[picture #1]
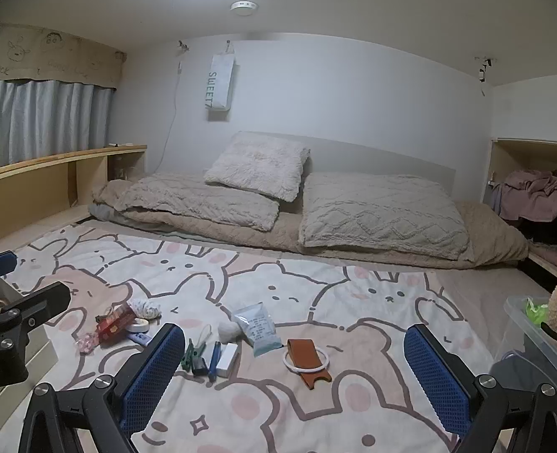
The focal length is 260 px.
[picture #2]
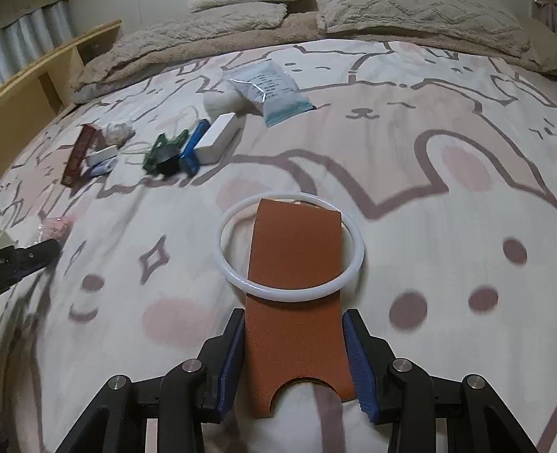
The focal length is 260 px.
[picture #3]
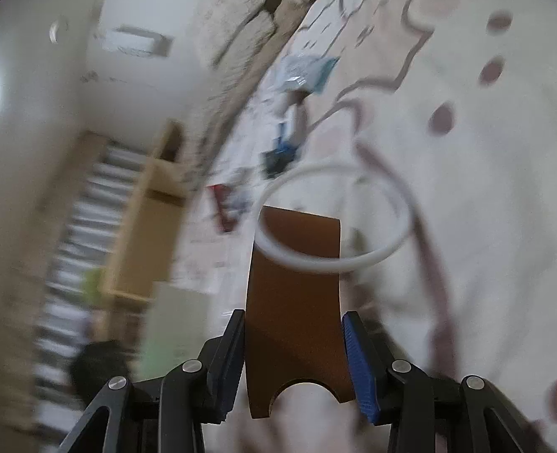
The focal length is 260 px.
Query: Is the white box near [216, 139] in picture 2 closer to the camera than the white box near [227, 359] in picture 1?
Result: Yes.
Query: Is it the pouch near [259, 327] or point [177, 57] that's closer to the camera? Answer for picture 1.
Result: The pouch near [259, 327].
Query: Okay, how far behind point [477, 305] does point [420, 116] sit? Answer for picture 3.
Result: Approx. 2.0 in.
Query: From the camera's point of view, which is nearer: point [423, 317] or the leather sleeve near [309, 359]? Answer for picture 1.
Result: The leather sleeve near [309, 359].
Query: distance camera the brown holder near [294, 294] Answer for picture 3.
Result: Approx. 4.4 in.
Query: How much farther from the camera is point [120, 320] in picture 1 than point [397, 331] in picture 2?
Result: 11.5 in.
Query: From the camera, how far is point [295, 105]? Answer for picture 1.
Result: Approx. 46.2 in.
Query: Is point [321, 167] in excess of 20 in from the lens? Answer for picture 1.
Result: Yes.
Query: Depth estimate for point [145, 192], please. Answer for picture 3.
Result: Approx. 51.6 in.
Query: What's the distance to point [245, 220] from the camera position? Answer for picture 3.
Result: Approx. 15.0 in.
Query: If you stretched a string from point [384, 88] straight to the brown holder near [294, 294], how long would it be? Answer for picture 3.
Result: Approx. 6.0 in.
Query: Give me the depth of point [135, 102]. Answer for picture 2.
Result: Approx. 18.8 in.
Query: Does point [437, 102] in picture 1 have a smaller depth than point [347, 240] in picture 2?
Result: No.
